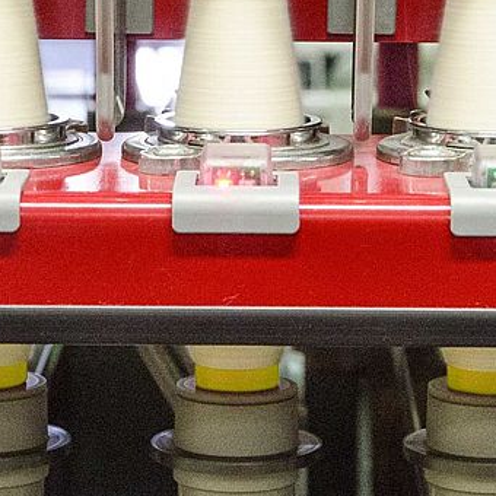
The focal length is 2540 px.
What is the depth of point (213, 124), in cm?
69.9
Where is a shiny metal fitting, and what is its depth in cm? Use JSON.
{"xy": [190, 146], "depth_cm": 69.6}
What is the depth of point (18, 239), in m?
0.654
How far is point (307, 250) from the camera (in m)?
0.651
